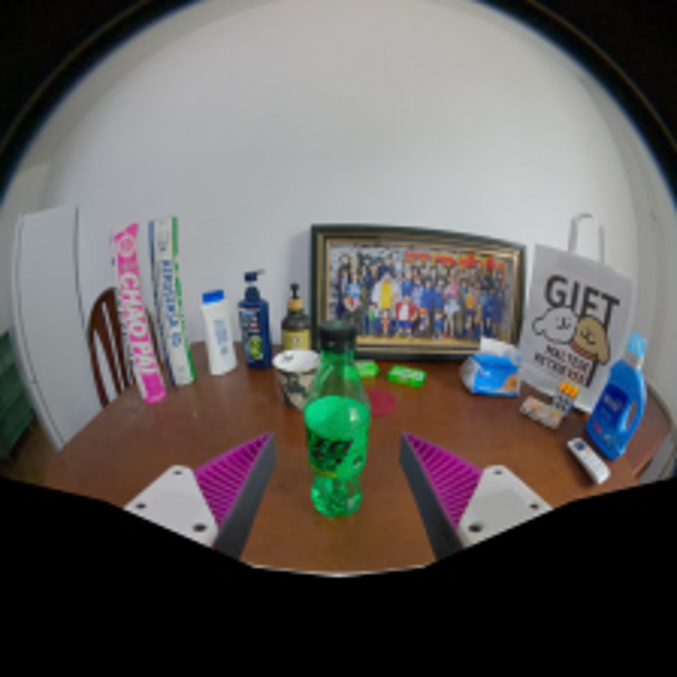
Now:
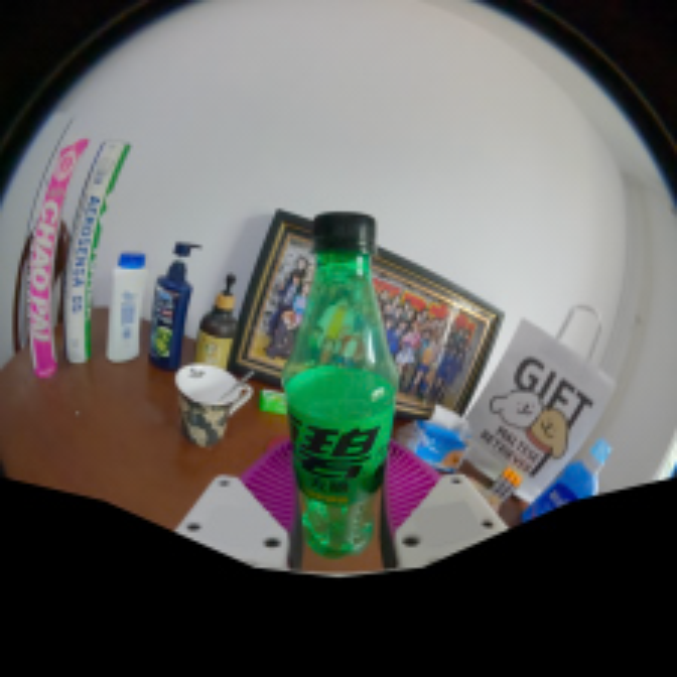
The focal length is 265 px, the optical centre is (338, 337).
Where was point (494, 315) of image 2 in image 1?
[518, 251]
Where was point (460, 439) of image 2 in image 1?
[513, 364]
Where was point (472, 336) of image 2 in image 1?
[506, 274]
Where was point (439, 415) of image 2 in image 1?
[486, 345]
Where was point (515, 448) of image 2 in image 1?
[566, 363]
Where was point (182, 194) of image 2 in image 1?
[232, 237]
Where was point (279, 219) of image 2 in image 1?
[316, 231]
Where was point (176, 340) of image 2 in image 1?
[266, 344]
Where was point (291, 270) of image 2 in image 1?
[339, 267]
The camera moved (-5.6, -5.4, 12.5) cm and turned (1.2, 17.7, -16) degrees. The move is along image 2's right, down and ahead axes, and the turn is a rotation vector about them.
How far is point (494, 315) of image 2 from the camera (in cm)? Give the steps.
Same point in image 1: (518, 251)
Lens distortion: too large to triangulate
Depth ≈ 61.0 cm
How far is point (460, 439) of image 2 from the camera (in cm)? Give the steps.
Same point in image 1: (513, 364)
Lens distortion: too large to triangulate
Depth ≈ 47.1 cm
